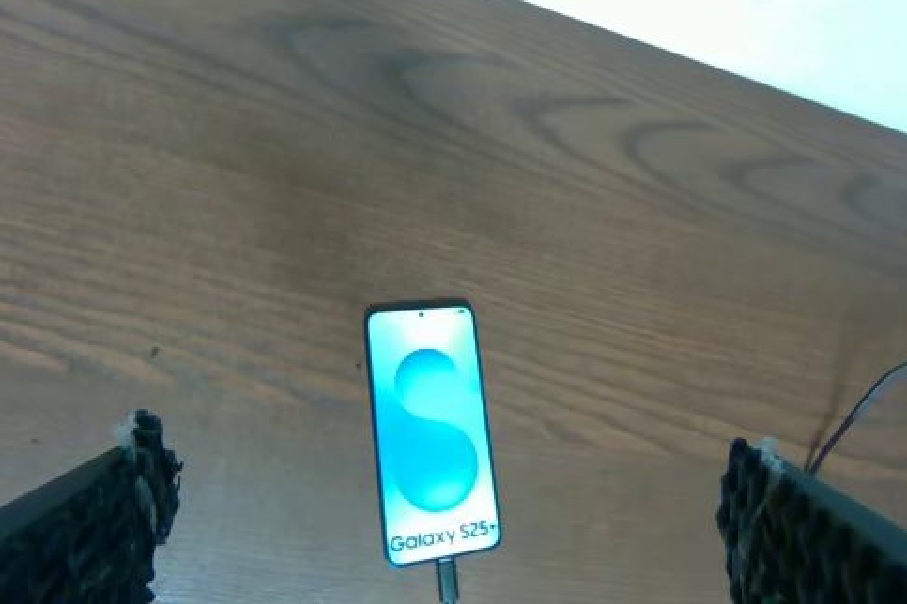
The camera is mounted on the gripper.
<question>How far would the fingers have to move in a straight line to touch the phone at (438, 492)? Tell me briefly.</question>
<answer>The straight-line distance between the gripper tips and the phone at (438, 492) is 0.307 m.</answer>
